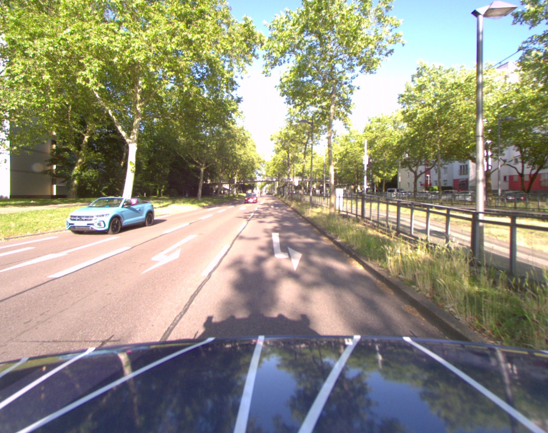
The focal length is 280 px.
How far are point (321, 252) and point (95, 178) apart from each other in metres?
32.8

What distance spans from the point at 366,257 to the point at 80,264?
680 cm

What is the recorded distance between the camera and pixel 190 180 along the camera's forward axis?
2096 inches

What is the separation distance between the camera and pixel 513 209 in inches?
679

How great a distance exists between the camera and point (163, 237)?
10728 mm

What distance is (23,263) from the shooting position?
7081 mm

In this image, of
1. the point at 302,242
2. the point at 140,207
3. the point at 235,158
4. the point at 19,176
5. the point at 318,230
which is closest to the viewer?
the point at 302,242

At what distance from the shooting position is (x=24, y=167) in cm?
3230

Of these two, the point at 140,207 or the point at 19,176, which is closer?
the point at 140,207

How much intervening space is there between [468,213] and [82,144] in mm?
37695

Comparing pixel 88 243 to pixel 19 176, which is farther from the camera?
pixel 19 176

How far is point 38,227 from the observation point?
465 inches

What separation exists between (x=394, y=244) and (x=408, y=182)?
79.0 metres

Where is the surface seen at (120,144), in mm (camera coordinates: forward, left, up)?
(35225, 19959, 9301)

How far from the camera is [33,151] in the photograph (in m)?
33.5

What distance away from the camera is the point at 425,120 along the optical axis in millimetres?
23763

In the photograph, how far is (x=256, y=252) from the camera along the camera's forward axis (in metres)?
8.04

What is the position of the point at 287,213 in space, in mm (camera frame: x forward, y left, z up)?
(20601, -913, 247)

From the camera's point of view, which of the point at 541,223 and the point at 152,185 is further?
the point at 152,185

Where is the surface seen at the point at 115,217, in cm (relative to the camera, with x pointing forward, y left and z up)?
(1095, 628, -3)

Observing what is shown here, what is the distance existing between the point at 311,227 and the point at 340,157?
4195 centimetres

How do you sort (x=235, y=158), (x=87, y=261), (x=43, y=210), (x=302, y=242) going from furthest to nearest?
(x=235, y=158) → (x=43, y=210) → (x=302, y=242) → (x=87, y=261)

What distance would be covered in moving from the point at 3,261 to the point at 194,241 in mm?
5117
